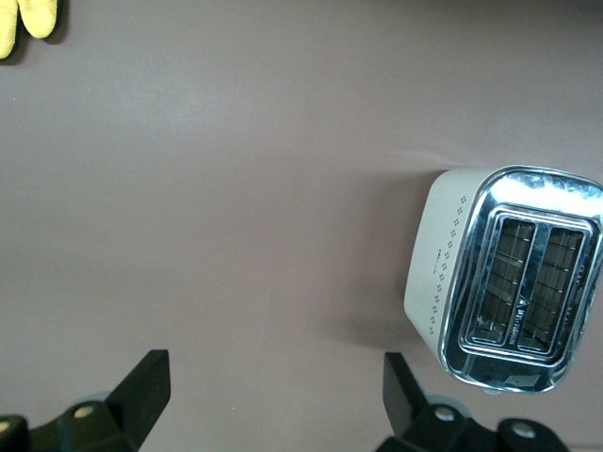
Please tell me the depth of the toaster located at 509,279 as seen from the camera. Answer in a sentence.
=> It's roughly 39.5 cm from the lens.
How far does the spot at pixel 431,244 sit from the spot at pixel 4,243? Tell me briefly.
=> Roughly 64.4 cm.
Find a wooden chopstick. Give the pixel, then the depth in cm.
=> I can't see the wooden chopstick here.
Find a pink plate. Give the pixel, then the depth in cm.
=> I can't answer that: there isn't a pink plate in the photo.
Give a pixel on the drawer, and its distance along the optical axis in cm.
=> I don't see any drawer in this image.
